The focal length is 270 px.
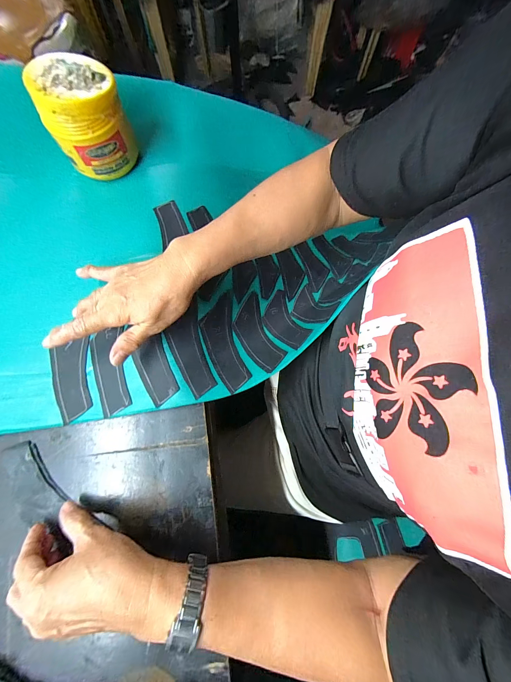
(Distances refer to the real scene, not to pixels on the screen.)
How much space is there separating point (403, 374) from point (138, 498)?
0.294 m

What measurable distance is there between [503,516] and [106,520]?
33.7 centimetres

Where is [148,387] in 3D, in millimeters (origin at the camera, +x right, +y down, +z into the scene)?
(-123, 53, 314)

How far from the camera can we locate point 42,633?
206mm

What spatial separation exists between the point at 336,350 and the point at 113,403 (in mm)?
256

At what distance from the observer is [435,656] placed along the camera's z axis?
0.596ft

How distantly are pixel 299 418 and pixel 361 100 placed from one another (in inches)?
61.81

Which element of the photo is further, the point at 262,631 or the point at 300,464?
the point at 300,464

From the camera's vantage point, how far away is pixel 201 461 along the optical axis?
0.307 metres

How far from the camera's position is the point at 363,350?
240mm

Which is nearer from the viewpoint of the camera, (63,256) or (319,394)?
(319,394)

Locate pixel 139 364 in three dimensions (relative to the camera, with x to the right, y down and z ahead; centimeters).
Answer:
(-13.5, 2.7, 31.9)

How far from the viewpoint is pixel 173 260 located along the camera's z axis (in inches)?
10.93

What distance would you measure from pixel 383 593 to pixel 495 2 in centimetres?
176.4

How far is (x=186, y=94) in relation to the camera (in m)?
0.437

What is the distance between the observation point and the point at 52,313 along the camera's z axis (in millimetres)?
344

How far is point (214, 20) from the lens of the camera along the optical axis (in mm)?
1094

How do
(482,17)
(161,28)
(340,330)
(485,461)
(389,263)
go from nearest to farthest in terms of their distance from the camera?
(485,461), (389,263), (340,330), (482,17), (161,28)

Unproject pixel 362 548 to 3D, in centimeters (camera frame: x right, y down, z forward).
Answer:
(18.3, 35.6, 46.9)

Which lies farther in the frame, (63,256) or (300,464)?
(300,464)

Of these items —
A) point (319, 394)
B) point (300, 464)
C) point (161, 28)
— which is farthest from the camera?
point (161, 28)

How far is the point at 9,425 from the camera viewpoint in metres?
0.297

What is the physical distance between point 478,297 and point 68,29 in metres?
1.229
